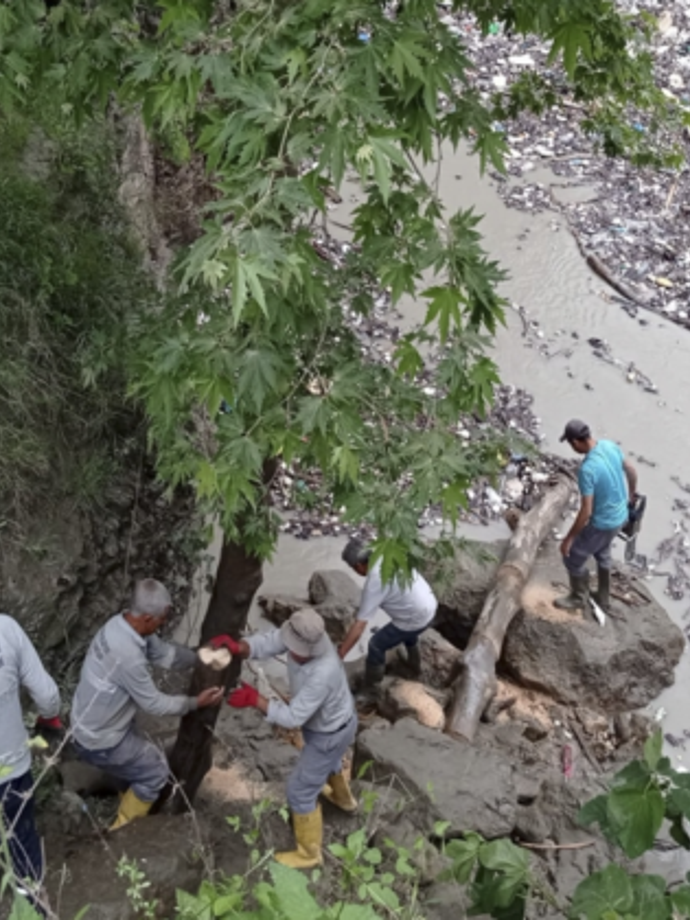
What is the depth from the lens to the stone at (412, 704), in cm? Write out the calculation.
Opposite edges: (379, 695), (445, 713)
Real size across the line of sight ≈ 38.4 cm
Size in pixels = √((445 − 379)² + (713 − 695)²) = 68 px
Focal length ≈ 1020 px
Depth = focal length × real size / size in pixels = 1020 × 38.4 / 68 = 576.0 cm
